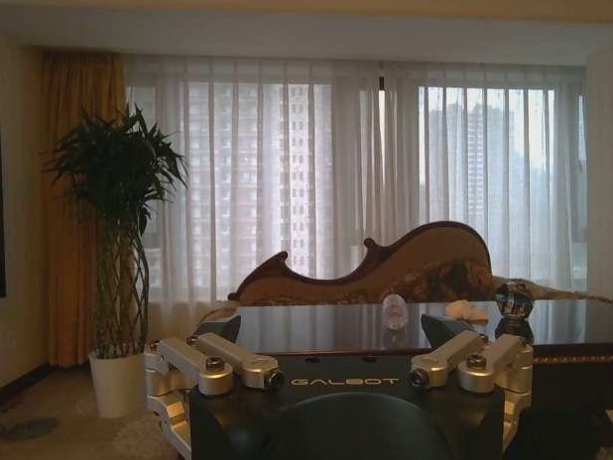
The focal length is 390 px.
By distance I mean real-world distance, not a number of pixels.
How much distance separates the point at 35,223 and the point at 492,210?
11.314 ft

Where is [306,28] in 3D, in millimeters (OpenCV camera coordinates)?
(4, -1216, 2350)

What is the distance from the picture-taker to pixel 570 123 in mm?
3220

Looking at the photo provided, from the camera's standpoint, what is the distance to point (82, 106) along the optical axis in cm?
276.2

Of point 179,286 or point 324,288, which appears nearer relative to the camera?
point 324,288

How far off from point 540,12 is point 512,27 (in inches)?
5.89

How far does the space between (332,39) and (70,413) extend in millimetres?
2774

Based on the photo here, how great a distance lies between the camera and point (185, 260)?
9.908 feet

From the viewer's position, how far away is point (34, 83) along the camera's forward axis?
106.25 inches

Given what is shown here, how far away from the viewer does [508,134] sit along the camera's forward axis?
3.183 m

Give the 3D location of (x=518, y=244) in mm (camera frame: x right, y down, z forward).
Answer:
(1753, 119, 3188)

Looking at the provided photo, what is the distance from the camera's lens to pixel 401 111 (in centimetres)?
313.3

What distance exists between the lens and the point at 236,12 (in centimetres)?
215.5

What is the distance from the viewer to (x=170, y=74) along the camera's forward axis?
117.56 inches

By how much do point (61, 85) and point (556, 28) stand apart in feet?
10.731

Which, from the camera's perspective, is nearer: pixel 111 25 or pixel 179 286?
pixel 111 25

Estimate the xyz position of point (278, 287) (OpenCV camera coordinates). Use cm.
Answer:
(-17.1, 35.5, 239.3)

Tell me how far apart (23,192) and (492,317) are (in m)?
2.887

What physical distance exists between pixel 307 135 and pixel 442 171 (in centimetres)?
113.1

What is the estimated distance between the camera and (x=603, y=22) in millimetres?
2251
